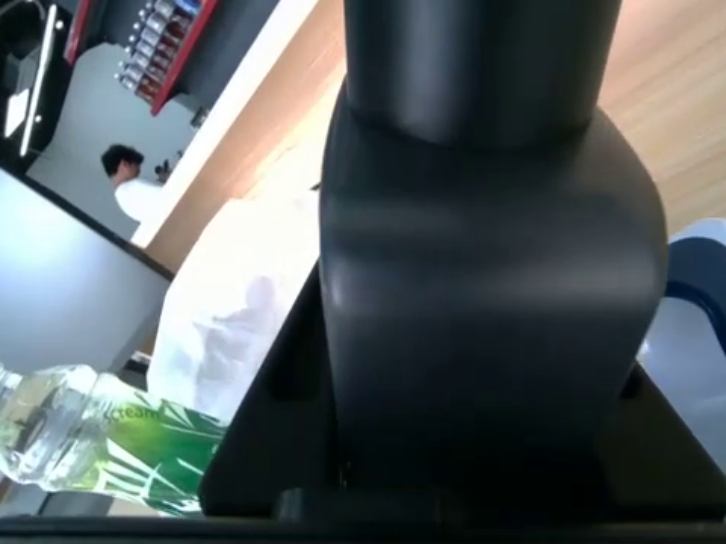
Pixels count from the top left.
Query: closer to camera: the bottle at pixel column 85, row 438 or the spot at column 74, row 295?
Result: bottle at pixel column 85, row 438
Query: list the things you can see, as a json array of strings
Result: ["black gripper part", "bottle with a green label", "crumpled white bag-like thing", "wooden surface", "person in a white top", "red-edged shelf with small containers", "white and navy object", "light grey panel"]
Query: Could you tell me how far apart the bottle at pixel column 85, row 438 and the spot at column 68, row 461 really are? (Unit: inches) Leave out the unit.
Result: 0.5
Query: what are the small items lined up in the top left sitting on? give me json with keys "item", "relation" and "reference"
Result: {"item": "row of small containers", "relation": "on", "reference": "red-edged shelf"}
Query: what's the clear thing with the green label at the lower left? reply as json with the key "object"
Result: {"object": "plastic bottle"}
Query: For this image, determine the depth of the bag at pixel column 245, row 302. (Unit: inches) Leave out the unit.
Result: 15.7
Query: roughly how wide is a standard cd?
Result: about 12 cm across
